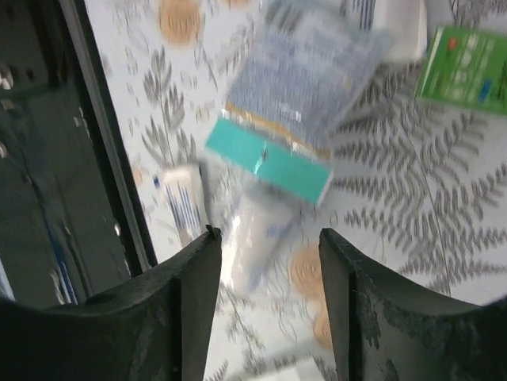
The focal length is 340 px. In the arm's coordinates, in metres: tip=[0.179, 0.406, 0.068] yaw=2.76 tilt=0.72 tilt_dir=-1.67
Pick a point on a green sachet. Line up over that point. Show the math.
Green sachet: at (496, 73)
Spot straight below the gripper: (290, 212)
Gap right in the picture ≈ 0.095 m
Gap up in the picture ≈ 0.069 m
Picture right, in the arm's axes = (cos(yaw), sin(yaw)) = (cos(2.76), sin(2.76)) = (-0.928, 0.372)
Picture up, in the arm's axes = (-sin(yaw), cos(yaw)) = (-0.372, -0.928)
Move = gap right * picture right + gap up * picture up = 0.095 * (-0.928, 0.372) + 0.069 * (-0.372, -0.928) = (-0.114, -0.029) m
Goal = tip + move = (0.179, 0.406) + (-0.114, -0.029) = (0.065, 0.377) m
Distance to move = sqrt((-0.114)^2 + (-0.029)^2) = 0.118 m
Lined up to begin with (within 0.02 m)? 0.118 >= 0.02, so no
